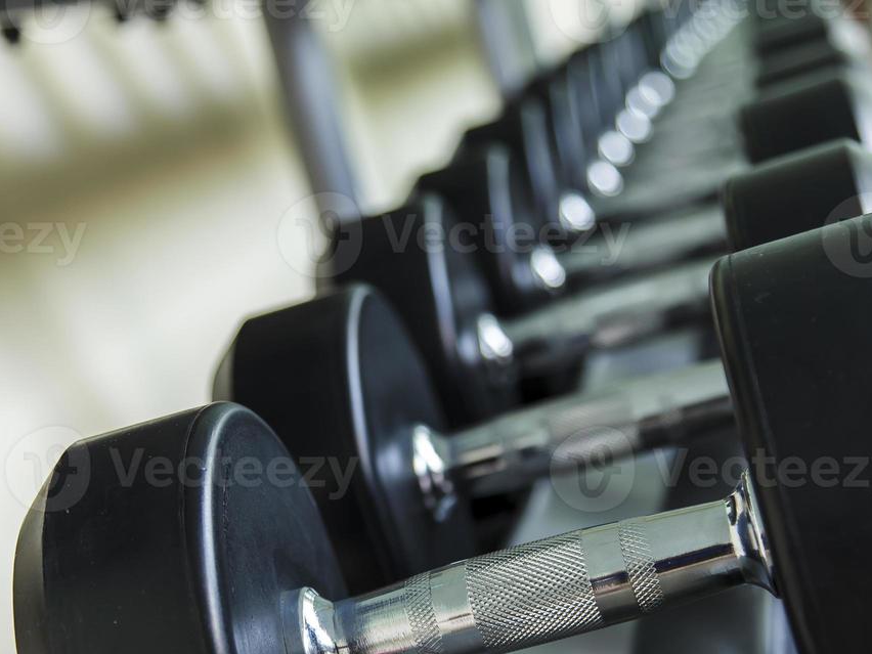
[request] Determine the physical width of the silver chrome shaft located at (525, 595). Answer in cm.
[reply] About 2.9 cm
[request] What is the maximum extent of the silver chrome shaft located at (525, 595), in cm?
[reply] About 14.4 cm
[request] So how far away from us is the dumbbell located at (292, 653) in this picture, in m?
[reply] About 0.594 m
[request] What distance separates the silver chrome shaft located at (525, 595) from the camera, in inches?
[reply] About 23.5 in
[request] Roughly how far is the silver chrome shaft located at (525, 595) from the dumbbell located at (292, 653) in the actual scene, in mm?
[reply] About 71 mm
